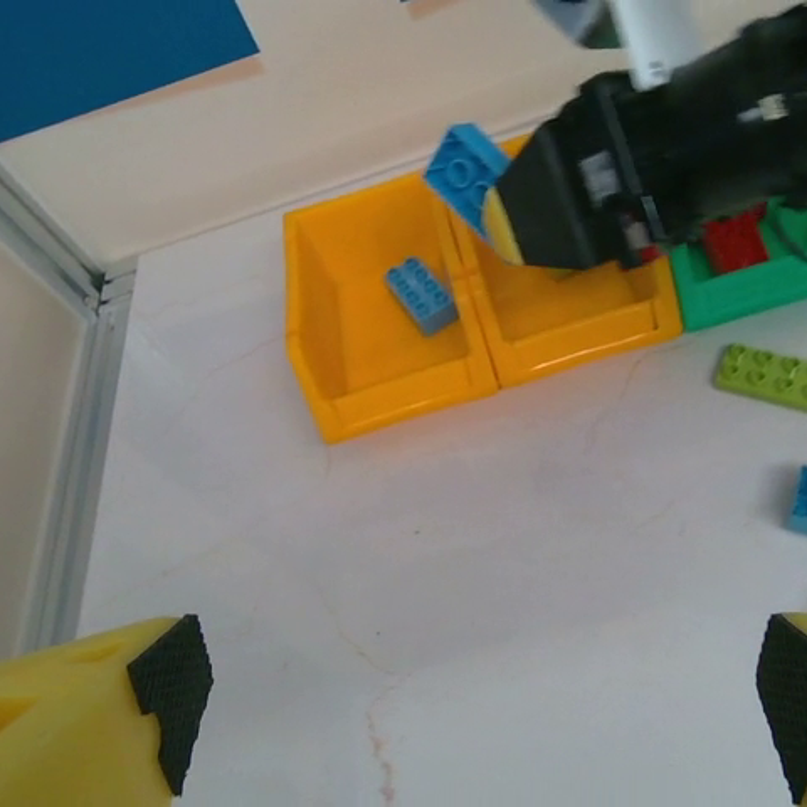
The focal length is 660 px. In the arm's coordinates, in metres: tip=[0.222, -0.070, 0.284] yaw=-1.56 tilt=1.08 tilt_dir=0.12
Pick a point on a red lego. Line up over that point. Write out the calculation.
Red lego: at (733, 241)
Going straight down, the gripper lands at: (601, 805)
Error right in the image ≈ 0.129 m
Error up in the image ≈ 0.322 m
Image right, in the arm's axes = (cos(yaw), sin(yaw)) = (cos(-1.56), sin(-1.56)) = (0.011, -1.000)
Image up, in the arm's axes = (-sin(yaw), cos(yaw)) = (1.000, 0.011)
Move = error right × image right + error up × image up = 0.129 × (0.011, -1.000) + 0.322 × (1.000, 0.011) = (0.323, -0.125) m
Target = tip + move = (0.222, -0.070) + (0.323, -0.125) = (0.545, -0.195) m
Distance to move = √(0.323² + (-0.125)²) = 0.346 m
Lined up before the move (within 0.02 m)? 0.346 ≥ 0.02, so no
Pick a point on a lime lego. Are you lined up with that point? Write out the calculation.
Lime lego: at (775, 374)
Going straight down, the gripper lands at: (601, 805)
Error right in the image ≈ 0.133 m
Error up in the image ≈ 0.225 m
Image right, in the arm's axes = (cos(yaw), sin(yaw)) = (cos(-1.56), sin(-1.56)) = (0.011, -1.000)
Image up, in the arm's axes = (-sin(yaw), cos(yaw)) = (1.000, 0.011)
Move = error right × image right + error up × image up = 0.133 × (0.011, -1.000) + 0.225 × (1.000, 0.011) = (0.226, -0.131) m
Target = tip + move = (0.222, -0.070) + (0.226, -0.131) = (0.448, -0.201) m
Distance to move = √(0.226² + (-0.131)²) = 0.261 m
Lined up (within 0.02 m)? 0.261 ≥ 0.02, so no
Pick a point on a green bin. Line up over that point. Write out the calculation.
Green bin: at (770, 290)
Going straight down, the gripper lands at: (601, 805)
Error right in the image ≈ 0.138 m
Error up in the image ≈ 0.267 m
Image right, in the arm's axes = (cos(yaw), sin(yaw)) = (cos(-1.56), sin(-1.56)) = (0.011, -1.000)
Image up, in the arm's axes = (-sin(yaw), cos(yaw)) = (1.000, 0.011)
Move = error right × image right + error up × image up = 0.138 × (0.011, -1.000) + 0.267 × (1.000, 0.011) = (0.269, -0.135) m
Target = tip + move = (0.222, -0.070) + (0.269, -0.135) = (0.491, -0.205) m
Distance to move = √(0.269² + (-0.135)²) = 0.301 m
Lined up before the move (within 0.02 m)? 0.301 ≥ 0.02, so no
